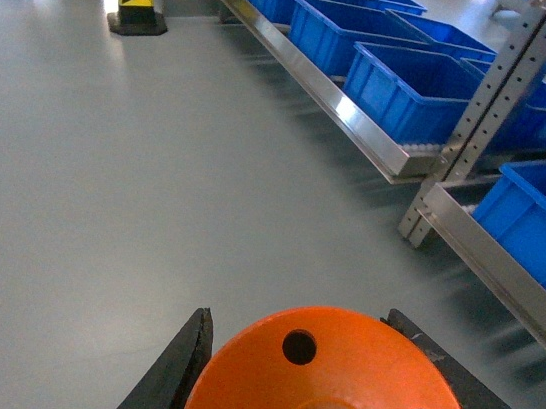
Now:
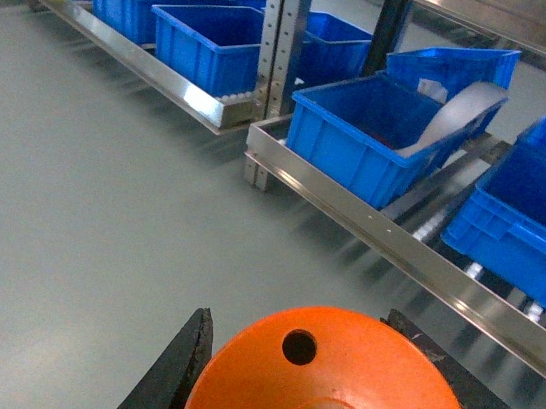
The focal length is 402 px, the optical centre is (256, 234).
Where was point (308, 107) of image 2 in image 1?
[518, 184]
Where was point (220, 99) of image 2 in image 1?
[402, 147]
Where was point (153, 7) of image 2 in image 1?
[356, 44]
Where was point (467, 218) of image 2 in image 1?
out of view
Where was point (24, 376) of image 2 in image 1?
hidden
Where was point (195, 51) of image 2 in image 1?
[390, 94]
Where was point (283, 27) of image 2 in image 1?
[505, 91]
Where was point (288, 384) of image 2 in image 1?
moved
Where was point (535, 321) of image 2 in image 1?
out of view
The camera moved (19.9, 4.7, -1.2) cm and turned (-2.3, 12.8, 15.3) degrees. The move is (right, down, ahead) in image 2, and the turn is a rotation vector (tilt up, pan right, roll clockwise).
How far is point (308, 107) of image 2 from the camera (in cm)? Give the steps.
Same point in image 1: (518, 184)
Lens distortion: small
Without the rotation = (518, 184) rotated by (2.3, -12.8, -15.3) degrees = (386, 124)
Shift in x = 386 - 308 = 78 px
Pixels from centre = 386 - 256 = 130 px
Depth = (focal length * move right - pixels from centre * move ahead) / shift = (402 * 19.9 - 130 * (-1.2)) / 78 = (7999.8 - (-156)) / 78 = 8155.8 / 78 = 104.6 cm
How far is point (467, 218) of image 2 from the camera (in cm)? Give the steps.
Same point in image 1: out of view, so can't triangulate
Estimated depth ~ 94.9 cm
